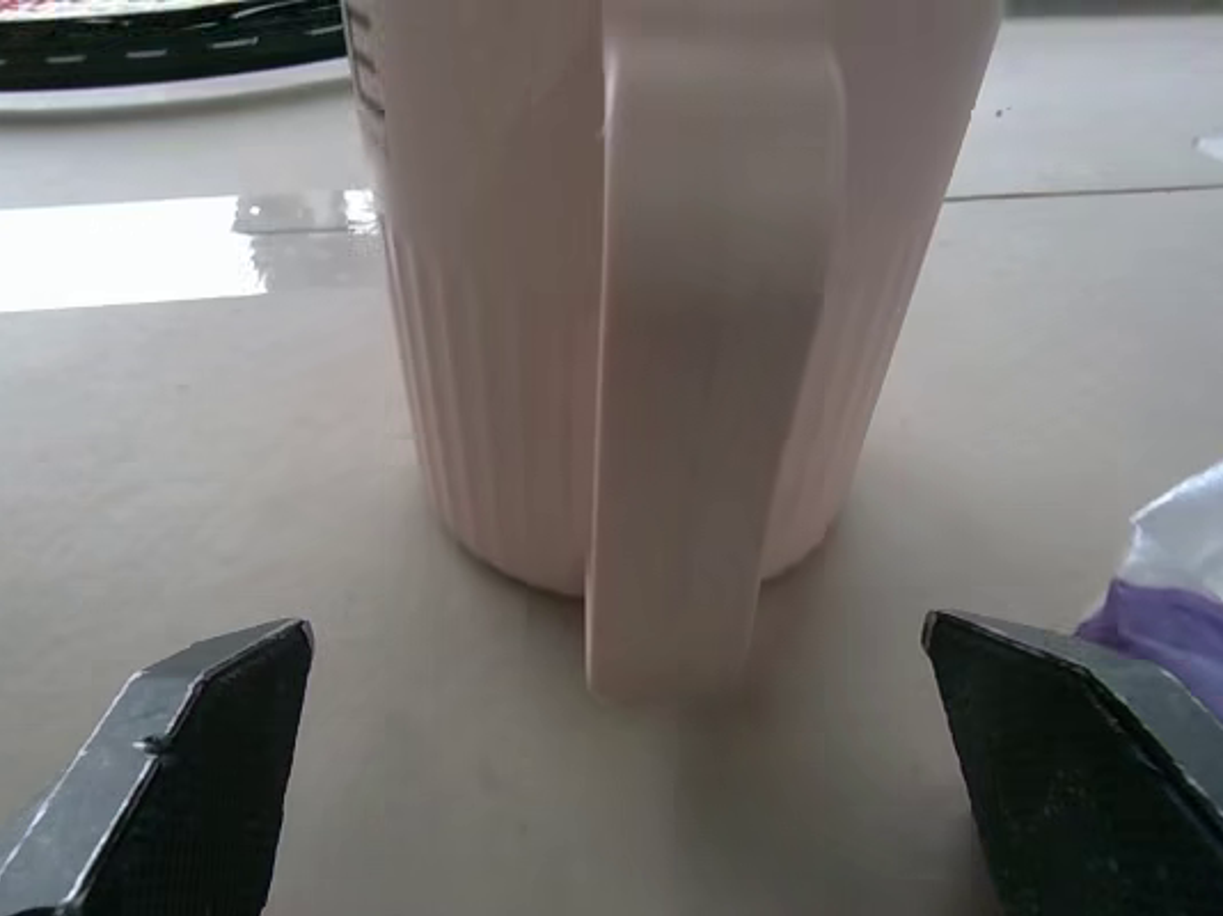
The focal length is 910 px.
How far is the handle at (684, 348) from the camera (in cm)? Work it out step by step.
True size ≈ 1.7 cm
Edge pixels: (602, 346), (806, 352)
Size in the image = sqrt((806 - 602)^2 + (352 - 346)^2) = 204 px
Depth = focal length * true size / size in the image = 910 * 1.7 / 204 = 7.6 cm
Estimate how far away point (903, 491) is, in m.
0.155
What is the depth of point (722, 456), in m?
0.079
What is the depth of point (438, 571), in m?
0.146
